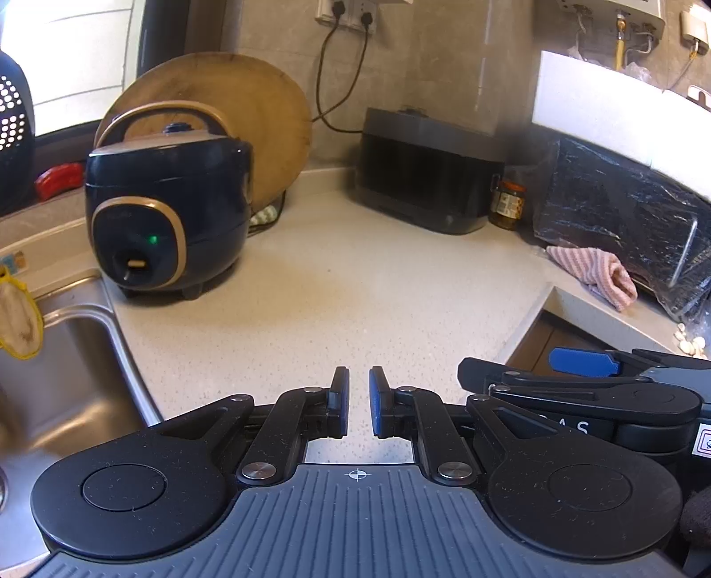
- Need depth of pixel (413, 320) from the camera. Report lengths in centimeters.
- About 39.2 centimeters.
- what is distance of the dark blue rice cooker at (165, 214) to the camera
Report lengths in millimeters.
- About 277 millimeters.
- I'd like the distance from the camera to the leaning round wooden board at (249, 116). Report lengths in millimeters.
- About 507 millimeters.
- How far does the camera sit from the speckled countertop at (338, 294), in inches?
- About 16.7 inches.
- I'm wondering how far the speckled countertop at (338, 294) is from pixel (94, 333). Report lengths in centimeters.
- About 35.7 centimeters.
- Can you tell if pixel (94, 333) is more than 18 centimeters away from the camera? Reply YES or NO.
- YES.
